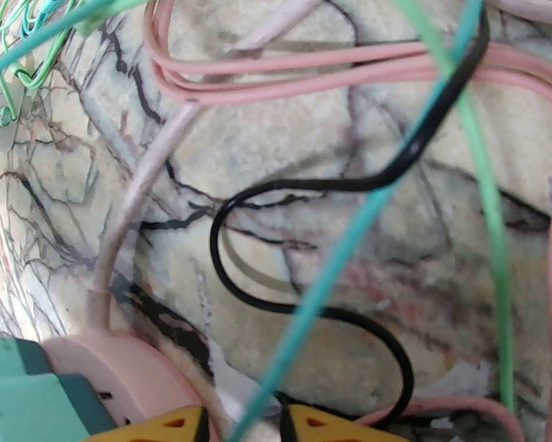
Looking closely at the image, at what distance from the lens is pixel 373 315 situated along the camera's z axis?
0.09 meters

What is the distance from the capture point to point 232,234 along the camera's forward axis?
110 mm

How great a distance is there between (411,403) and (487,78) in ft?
0.28

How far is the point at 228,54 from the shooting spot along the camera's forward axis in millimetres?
112

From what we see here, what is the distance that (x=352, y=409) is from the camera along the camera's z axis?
89 mm

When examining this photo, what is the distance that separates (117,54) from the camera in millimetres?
146

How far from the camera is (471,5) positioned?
72 millimetres

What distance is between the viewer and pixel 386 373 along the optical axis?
0.09 metres

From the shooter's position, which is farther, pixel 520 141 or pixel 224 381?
pixel 224 381

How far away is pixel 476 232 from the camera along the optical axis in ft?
0.25

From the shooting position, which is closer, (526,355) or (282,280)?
(526,355)

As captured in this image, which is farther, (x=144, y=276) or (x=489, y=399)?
(x=144, y=276)

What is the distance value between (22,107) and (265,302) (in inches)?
9.57

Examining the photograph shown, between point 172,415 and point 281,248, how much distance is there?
2.15 inches

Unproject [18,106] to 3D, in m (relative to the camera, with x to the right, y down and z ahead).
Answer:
(-0.195, -0.088, 0.209)

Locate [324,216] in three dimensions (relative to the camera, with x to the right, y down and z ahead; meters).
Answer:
(0.013, -0.001, 0.096)

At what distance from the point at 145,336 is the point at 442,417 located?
11.0cm

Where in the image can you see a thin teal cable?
(314,291)
